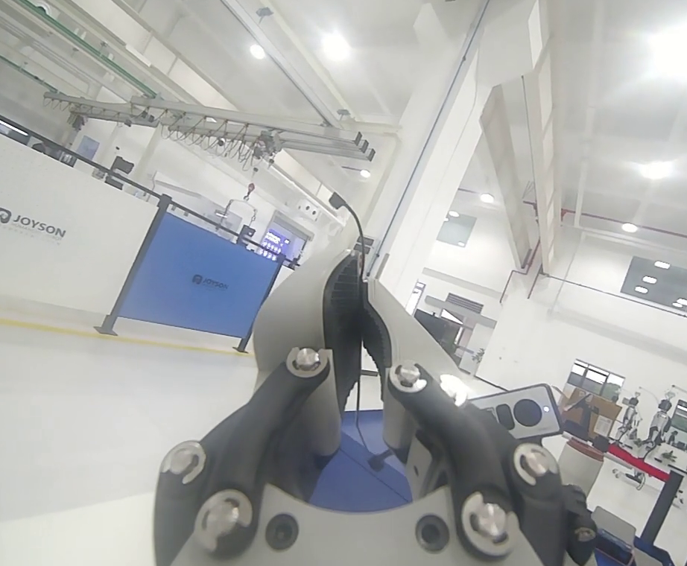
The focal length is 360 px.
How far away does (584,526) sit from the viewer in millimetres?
136

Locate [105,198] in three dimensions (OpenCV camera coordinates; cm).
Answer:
(-170.3, -60.4, 257.5)

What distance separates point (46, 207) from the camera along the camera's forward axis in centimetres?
234.0

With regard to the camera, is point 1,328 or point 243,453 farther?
point 1,328

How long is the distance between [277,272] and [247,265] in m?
0.407

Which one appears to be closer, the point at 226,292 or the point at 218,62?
the point at 226,292

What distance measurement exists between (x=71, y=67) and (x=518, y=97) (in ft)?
20.543

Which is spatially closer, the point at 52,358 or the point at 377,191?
the point at 52,358

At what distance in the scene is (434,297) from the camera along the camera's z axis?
718.6 centimetres

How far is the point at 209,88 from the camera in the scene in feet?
19.170

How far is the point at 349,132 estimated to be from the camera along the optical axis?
15.546 ft

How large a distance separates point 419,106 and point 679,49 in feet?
10.523

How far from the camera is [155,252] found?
294.7cm

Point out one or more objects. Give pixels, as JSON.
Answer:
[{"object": "small block", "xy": [377, 462]}, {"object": "strap", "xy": [338, 201]}]

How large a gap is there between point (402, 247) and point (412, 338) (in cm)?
468.9

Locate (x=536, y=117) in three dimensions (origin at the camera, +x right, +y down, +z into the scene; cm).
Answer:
(284.6, -244.5, 503.2)

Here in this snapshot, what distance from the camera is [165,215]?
2.912 meters

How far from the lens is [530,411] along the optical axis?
0.239m
